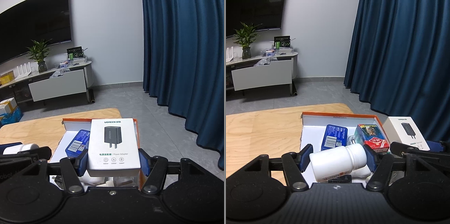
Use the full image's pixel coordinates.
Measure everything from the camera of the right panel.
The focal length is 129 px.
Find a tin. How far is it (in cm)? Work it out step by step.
Pixel: (334, 136)
Opposite edges: (323, 136), (346, 141)
Apparent size = sqrt((346 - 323)^2 + (141 - 136)^2) = 24 px
Actual size ≈ 5.4 cm
Distance from the camera = focal length * actual size / apparent size = 129 * 5.4 / 24 = 29.0 cm
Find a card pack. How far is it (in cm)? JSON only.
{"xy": [371, 136], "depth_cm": 29.2}
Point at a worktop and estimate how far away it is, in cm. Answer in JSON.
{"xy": [252, 134], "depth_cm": 29.1}
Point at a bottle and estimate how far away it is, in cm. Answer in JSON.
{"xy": [338, 162], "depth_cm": 11.4}
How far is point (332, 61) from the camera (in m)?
1.590
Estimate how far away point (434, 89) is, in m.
0.723
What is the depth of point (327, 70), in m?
1.645
